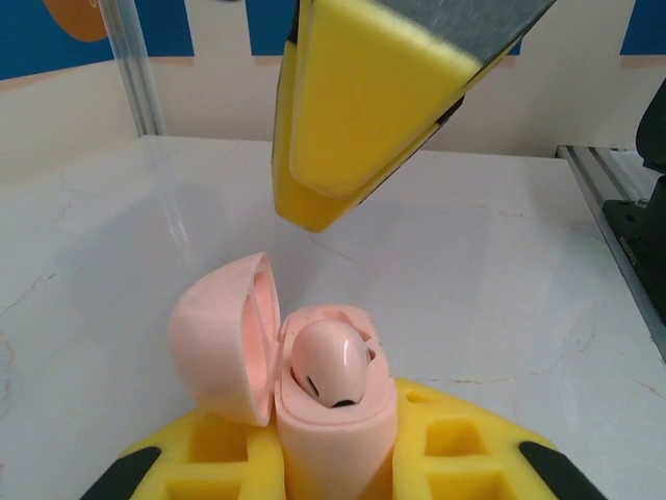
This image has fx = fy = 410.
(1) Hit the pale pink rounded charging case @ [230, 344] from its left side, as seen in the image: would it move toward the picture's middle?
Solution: yes
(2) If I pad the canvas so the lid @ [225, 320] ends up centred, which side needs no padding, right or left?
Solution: right
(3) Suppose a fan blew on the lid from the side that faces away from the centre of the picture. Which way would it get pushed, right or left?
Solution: right
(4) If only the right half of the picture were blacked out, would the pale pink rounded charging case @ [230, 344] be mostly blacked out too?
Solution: no
